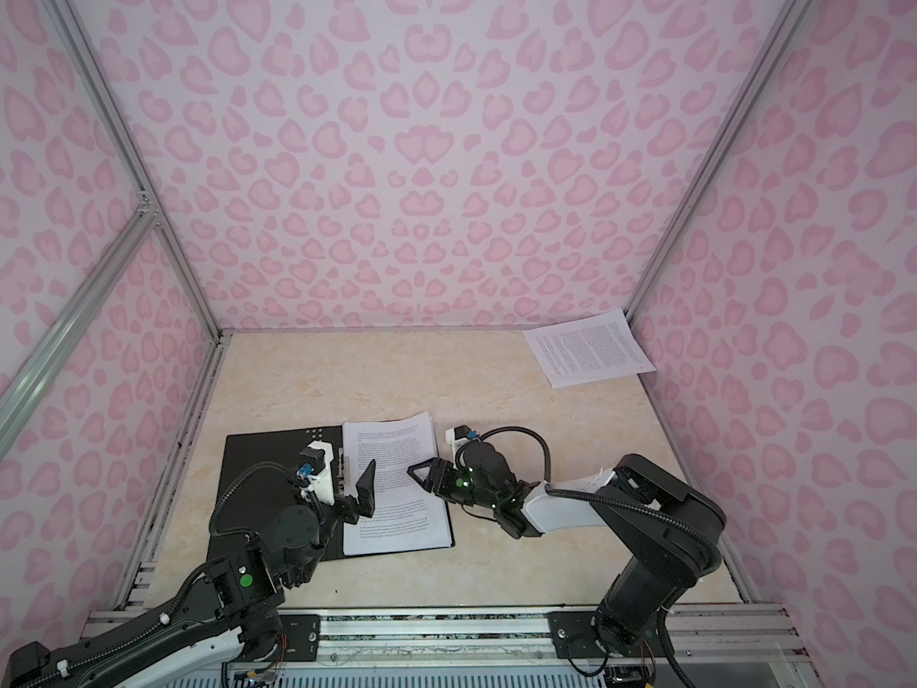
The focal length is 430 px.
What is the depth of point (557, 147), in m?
0.893
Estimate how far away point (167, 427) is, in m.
1.047
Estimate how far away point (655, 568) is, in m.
0.490
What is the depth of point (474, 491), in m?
0.769
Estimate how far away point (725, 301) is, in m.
0.910
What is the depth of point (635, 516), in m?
0.482
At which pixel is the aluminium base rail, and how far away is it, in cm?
(696, 633), 76.2 cm
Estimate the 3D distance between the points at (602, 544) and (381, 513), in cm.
44.5
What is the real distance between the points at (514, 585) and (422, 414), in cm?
39.8
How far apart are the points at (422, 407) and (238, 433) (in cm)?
44.6
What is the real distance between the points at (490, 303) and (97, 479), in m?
0.999
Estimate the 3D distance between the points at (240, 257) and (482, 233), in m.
0.606
